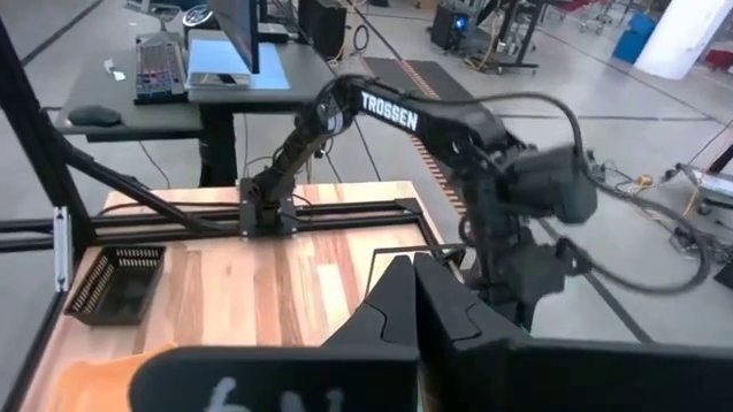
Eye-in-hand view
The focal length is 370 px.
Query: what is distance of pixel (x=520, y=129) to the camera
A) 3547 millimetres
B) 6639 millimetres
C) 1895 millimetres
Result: A) 3547 millimetres
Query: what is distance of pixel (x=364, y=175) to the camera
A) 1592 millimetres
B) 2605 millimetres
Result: B) 2605 millimetres
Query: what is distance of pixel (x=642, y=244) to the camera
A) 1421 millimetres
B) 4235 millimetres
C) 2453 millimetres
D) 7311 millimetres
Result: C) 2453 millimetres
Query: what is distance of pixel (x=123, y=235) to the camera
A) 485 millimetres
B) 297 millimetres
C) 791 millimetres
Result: C) 791 millimetres
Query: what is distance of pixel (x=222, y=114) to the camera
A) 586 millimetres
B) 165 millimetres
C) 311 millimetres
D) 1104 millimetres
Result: D) 1104 millimetres
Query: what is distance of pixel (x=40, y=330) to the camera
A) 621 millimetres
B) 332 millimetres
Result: A) 621 millimetres
